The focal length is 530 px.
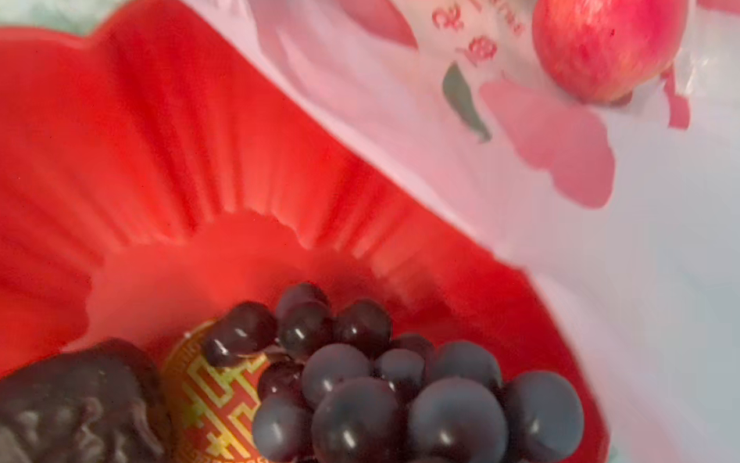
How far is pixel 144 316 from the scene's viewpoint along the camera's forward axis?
0.206 m

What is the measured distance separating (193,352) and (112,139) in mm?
77

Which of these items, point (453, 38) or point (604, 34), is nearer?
point (604, 34)

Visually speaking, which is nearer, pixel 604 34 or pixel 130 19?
pixel 130 19

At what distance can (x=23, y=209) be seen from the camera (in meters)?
0.191

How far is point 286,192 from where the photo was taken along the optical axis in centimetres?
21.4

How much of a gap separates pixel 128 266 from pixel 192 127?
0.183 ft

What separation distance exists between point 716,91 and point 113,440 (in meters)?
0.295

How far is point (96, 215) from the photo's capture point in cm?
20.3

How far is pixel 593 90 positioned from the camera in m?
0.215

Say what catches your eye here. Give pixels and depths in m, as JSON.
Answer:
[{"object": "dark fruit", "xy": [71, 440], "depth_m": 0.150}]

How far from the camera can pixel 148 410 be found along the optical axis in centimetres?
16.1

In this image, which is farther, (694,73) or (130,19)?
(694,73)

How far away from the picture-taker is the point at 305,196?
21.4cm

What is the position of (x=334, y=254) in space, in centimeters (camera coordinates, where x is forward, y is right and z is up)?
(21.8, -1.3, -1.0)

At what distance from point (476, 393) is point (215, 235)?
14.8 centimetres

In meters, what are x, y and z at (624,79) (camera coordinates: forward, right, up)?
(0.207, 0.103, 0.057)

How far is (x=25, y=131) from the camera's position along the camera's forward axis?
0.600ft
